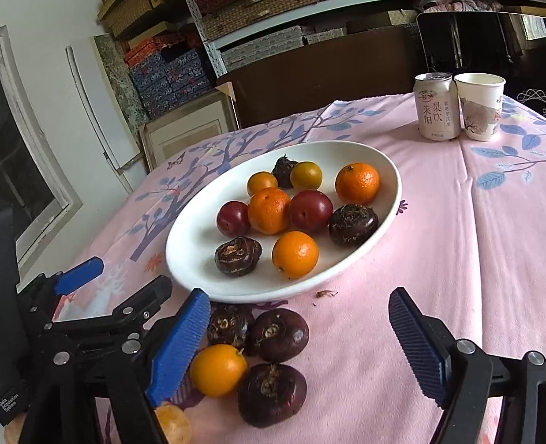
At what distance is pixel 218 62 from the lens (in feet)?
3.71

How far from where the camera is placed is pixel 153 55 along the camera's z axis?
1233mm

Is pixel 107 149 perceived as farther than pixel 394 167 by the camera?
Yes

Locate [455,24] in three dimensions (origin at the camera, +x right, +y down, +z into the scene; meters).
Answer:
(0.637, -0.725, 0.615)

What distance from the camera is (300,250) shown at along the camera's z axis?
0.678 feet

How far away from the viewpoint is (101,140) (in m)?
1.23

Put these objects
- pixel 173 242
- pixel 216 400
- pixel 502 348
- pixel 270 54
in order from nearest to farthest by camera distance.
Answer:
pixel 502 348, pixel 216 400, pixel 173 242, pixel 270 54

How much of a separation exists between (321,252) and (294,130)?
33.5 cm

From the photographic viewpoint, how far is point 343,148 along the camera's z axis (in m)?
0.33

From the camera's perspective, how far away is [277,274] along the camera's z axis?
0.23 metres

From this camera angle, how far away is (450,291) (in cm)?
15.8

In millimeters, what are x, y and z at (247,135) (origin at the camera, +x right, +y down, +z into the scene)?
(-60, -192, 584)

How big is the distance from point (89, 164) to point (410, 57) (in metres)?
1.59

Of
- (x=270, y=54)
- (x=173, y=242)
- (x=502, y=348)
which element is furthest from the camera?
(x=270, y=54)

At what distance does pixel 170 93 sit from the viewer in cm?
135.6

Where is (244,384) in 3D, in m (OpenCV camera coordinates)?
(-0.020, 0.102, 0.150)

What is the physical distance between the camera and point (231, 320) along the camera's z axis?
7.59 inches

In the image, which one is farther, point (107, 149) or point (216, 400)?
point (107, 149)

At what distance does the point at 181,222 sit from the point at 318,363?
9.03 inches

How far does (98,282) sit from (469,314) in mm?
450

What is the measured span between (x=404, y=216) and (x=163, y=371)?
23.4cm

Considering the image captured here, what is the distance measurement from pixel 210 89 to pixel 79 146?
0.77 m

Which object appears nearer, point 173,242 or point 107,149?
point 173,242
